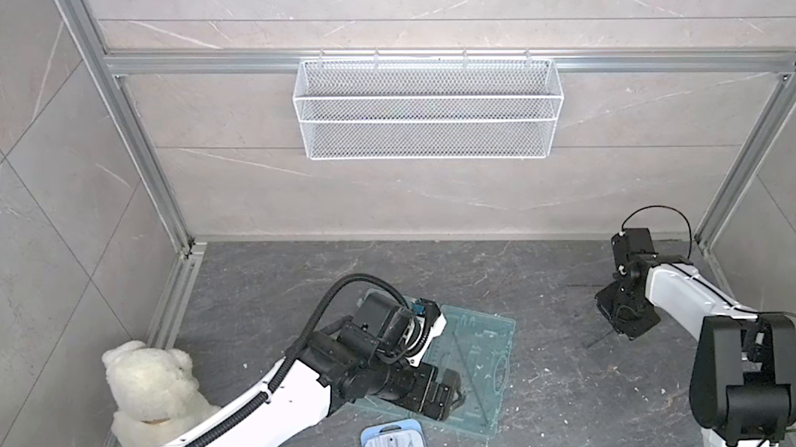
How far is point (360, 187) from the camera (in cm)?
116.2
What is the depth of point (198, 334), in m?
1.070
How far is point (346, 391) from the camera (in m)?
0.578
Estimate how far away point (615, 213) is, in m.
1.222
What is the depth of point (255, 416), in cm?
50.3
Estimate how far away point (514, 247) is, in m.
1.226
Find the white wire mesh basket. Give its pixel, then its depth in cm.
(492, 115), 90.0 cm
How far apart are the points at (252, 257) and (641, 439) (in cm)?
85.7
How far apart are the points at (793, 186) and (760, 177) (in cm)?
11.2
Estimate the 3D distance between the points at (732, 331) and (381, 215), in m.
0.787
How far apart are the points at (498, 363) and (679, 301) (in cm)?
38.3
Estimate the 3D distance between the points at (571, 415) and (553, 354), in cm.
12.7
